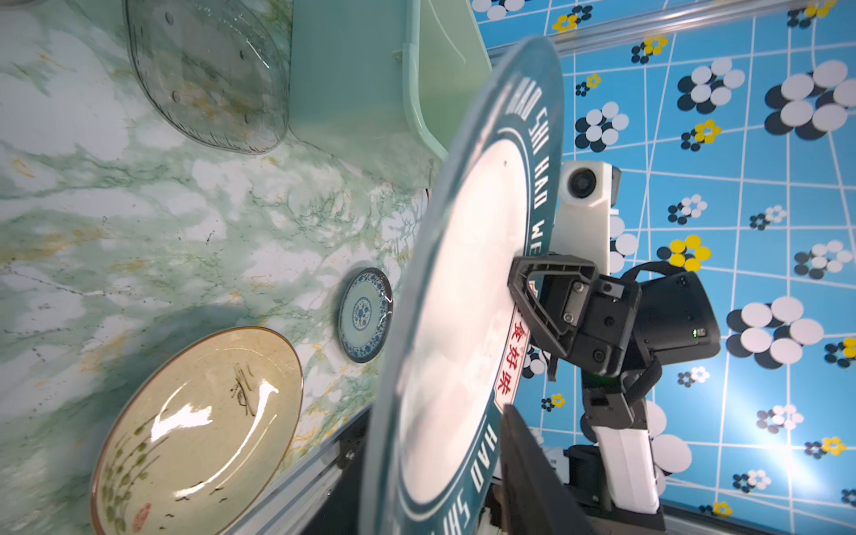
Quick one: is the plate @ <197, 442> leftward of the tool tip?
Yes.
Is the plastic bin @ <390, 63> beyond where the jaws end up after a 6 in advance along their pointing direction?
Yes.
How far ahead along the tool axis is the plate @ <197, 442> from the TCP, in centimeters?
12 cm.
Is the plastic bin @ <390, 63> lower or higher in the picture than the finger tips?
Higher.
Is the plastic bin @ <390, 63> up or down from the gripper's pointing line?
Up.
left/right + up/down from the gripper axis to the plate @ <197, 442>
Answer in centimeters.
Left 24 cm; down 20 cm.
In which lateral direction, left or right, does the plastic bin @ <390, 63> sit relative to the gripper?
Left.
